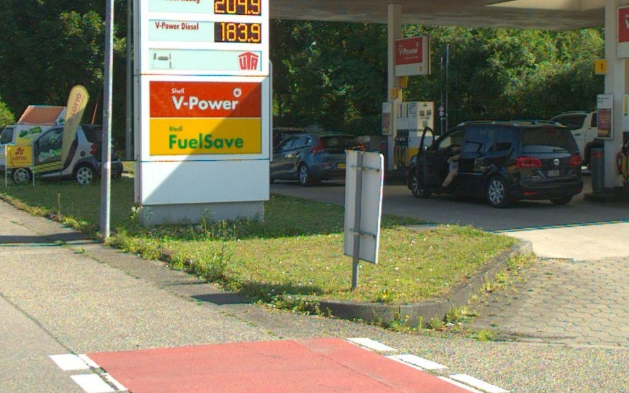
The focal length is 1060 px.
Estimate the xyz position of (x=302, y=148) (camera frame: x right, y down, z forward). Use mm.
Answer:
(-309, -1211, 28227)

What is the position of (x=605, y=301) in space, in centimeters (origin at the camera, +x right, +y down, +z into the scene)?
(295, 102, 1085)

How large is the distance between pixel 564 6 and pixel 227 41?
1848 cm

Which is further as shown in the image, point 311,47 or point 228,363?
point 311,47

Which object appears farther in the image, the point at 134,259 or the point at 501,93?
the point at 501,93

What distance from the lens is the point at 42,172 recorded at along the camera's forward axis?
26.7m

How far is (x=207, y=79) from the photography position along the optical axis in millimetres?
15721

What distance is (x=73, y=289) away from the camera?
1065cm

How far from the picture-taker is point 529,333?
9585 mm

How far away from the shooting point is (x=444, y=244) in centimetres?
1392

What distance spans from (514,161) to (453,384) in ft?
45.5

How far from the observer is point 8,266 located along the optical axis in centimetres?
1252

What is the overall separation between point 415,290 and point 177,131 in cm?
616

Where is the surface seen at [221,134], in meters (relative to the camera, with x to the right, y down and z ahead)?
(-1.40, -0.89, 15.83)

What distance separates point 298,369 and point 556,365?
6.56 feet

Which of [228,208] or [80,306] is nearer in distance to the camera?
[80,306]

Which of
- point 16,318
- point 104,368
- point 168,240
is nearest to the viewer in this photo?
point 104,368

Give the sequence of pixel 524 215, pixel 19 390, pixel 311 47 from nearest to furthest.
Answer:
1. pixel 19 390
2. pixel 524 215
3. pixel 311 47

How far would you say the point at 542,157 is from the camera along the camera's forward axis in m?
20.2

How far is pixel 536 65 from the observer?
44.6 metres

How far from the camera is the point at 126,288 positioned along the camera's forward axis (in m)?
10.8

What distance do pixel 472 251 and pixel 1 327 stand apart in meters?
6.58

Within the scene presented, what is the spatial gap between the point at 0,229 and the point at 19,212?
3.57m
